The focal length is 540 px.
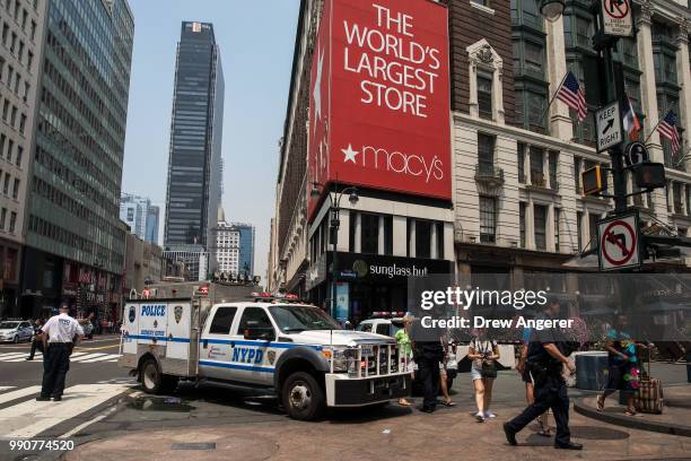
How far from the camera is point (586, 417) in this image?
33.3 ft

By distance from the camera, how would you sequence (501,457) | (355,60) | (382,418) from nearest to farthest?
(501,457) → (382,418) → (355,60)

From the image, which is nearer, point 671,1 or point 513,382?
point 513,382

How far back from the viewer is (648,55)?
141 ft

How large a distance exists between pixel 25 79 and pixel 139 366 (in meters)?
52.9

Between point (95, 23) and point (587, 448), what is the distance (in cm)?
8617

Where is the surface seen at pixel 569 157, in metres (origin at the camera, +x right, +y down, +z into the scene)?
(14.81, -4.81, 35.91)

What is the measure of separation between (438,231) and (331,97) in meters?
9.62

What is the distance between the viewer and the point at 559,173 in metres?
35.5

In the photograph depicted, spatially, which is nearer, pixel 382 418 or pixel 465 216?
pixel 382 418

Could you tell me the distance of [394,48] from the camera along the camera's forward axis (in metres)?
31.1

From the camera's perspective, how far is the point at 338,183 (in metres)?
27.8

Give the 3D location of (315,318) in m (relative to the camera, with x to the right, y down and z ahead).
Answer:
(-0.61, 1.78, 11.02)

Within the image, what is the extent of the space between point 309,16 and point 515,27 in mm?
17975

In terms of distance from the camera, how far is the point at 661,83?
43.9 meters

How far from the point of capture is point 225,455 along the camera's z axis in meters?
6.93

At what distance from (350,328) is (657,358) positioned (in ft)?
57.1

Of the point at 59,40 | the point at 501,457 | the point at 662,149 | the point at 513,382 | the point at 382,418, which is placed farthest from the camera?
the point at 59,40

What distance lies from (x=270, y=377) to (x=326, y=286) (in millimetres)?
18842

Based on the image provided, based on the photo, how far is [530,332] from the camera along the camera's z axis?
328 inches

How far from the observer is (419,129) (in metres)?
30.8

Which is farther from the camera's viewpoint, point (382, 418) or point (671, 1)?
point (671, 1)

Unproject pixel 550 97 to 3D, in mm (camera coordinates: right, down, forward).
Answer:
(13791, -8928, 36562)
